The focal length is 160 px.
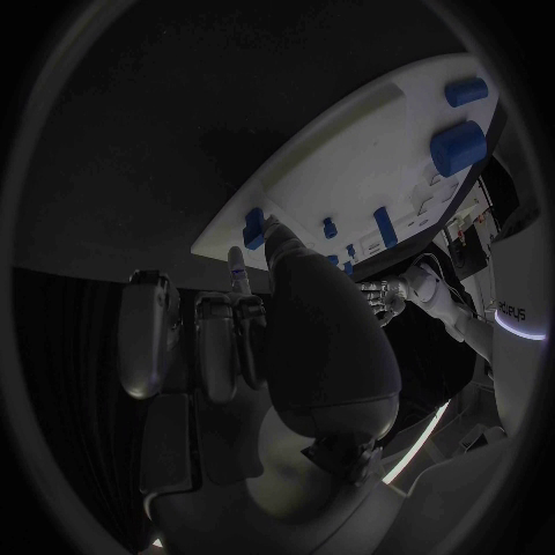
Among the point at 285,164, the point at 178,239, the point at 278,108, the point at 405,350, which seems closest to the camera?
the point at 278,108

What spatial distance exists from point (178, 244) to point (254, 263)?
0.381 ft

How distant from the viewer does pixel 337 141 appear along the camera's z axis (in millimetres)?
77

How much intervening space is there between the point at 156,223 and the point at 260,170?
0.354ft

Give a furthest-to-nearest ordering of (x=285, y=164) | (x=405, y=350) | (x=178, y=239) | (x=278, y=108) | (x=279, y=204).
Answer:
(x=405, y=350), (x=178, y=239), (x=279, y=204), (x=285, y=164), (x=278, y=108)

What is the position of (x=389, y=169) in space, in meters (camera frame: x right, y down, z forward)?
(0.099, -0.074, 0.100)

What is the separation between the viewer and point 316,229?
0.542 ft

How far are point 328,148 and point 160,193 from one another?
0.128 meters

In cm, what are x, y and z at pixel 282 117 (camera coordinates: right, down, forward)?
(0.5, -8.1, 7.9)

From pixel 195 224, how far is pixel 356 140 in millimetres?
151

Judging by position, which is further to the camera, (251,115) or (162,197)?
(162,197)

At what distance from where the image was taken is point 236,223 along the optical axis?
0.489 ft

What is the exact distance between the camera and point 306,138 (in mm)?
86

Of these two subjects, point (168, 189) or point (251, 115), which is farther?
point (168, 189)

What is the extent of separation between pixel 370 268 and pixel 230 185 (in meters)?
0.601

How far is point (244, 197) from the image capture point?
0.122m

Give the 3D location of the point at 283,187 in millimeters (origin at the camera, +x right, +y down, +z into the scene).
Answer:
(7, -51, 104)

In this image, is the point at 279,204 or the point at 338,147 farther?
the point at 279,204

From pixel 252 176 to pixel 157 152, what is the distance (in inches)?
2.81

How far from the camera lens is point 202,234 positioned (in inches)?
5.99

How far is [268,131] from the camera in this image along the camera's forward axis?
0.281 ft

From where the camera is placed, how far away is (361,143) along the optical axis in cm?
7.9

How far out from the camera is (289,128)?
8.6 centimetres
